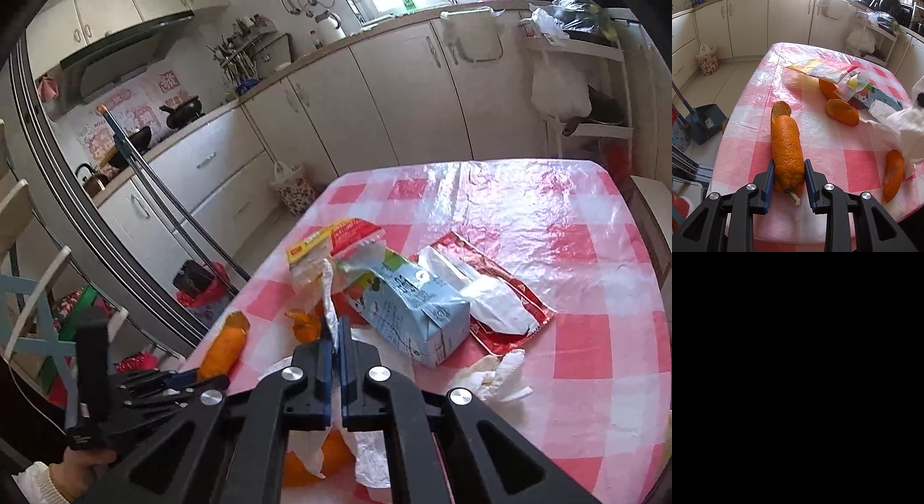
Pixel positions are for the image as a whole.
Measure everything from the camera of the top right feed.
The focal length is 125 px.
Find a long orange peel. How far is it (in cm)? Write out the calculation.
Location: (786, 146)
Endpoints: (772, 155), (802, 152)
Size in the image = √((802 - 772)² + (155 - 152)²) = 30 px
True size ≈ 2.8 cm
Depth = focal length × true size / size in the image = 125 × 2.8 / 30 = 11.7 cm
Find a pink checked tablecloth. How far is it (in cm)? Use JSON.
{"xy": [810, 132], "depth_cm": 15.9}
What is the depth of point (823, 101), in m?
0.195
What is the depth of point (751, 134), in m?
0.148
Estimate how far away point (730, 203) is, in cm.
6.7
